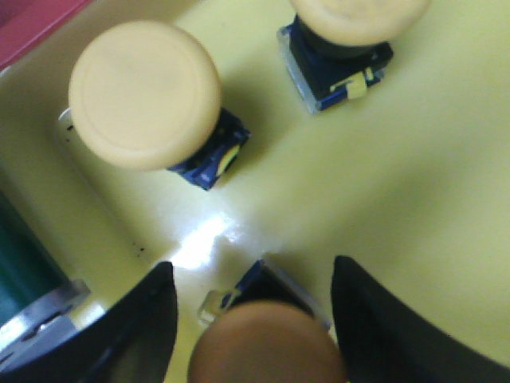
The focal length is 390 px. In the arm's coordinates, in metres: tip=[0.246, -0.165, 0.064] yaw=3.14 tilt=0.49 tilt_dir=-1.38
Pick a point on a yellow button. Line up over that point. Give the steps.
Yellow button: at (146, 88)
Where the gripper would land: (262, 290)
Gap right in the image ≈ -0.025 m
Gap up in the image ≈ 0.054 m
Image right, in the arm's axes = (cos(yaw), sin(yaw)) = (cos(3.14), sin(3.14)) = (-1.000, 0.002)
Image up, in the arm's axes = (-sin(yaw), cos(yaw)) = (-0.002, -1.000)
Move = gap right * image right + gap up * image up = -0.025 * (-1.000, 0.002) + 0.054 * (-0.002, -1.000) = (0.025, -0.054) m
New position = tip + move = (0.246, -0.165) + (0.025, -0.054) = (0.271, -0.219) m
Length of the move = sqrt(0.025^2 + (-0.054)^2) = 0.060 m
Already lined up (within 0.02 m)? 0.060 >= 0.02, so no
